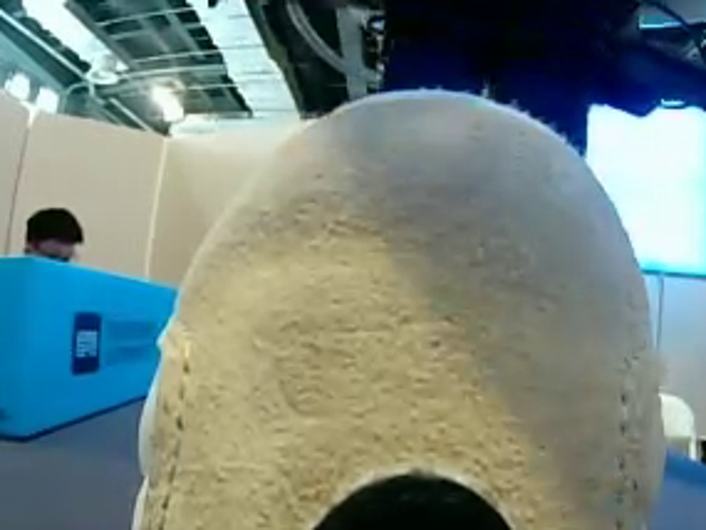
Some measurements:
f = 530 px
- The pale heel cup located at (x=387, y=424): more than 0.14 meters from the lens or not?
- no
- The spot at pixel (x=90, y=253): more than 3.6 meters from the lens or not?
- no
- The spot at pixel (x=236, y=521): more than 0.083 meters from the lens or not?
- no
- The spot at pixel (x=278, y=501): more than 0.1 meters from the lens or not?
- no
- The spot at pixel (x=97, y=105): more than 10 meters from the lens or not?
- no
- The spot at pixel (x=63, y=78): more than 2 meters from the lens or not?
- yes
